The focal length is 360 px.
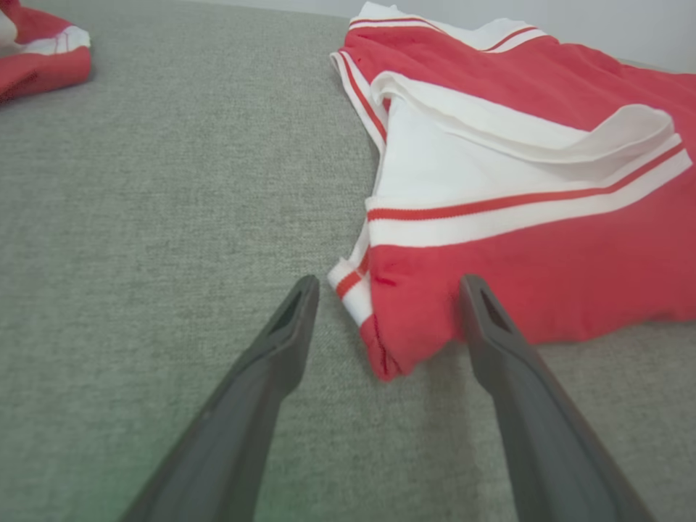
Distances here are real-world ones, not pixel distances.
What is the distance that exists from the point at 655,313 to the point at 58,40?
305 mm

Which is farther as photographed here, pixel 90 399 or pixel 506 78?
pixel 506 78

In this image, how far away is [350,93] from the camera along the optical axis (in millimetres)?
189

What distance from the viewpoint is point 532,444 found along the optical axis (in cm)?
6.0

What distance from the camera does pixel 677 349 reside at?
124mm

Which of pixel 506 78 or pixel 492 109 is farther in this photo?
pixel 506 78

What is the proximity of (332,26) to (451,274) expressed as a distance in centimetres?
24.2

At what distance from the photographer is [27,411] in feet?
0.311

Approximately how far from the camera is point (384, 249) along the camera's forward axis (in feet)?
0.398

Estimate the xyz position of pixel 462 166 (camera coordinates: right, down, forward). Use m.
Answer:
(0.051, -0.041, 0.152)

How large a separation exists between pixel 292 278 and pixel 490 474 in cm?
8.6

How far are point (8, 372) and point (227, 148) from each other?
10.5 cm

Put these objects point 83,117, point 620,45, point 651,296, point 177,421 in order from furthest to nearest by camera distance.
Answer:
point 620,45 → point 83,117 → point 651,296 → point 177,421

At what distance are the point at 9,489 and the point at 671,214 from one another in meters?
0.253

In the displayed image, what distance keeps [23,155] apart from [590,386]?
0.747 ft

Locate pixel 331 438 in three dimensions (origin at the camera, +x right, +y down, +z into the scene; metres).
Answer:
(-0.004, 0.049, 0.096)

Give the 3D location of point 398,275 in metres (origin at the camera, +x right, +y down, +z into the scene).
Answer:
(0.017, 0.005, 0.118)

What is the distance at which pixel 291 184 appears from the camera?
14.8 cm

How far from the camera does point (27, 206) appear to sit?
13.0 centimetres

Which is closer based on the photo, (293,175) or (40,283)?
(40,283)

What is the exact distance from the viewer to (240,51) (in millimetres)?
220

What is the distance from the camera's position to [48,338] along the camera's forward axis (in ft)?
0.346

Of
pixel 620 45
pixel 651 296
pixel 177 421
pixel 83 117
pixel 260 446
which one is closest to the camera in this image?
pixel 260 446
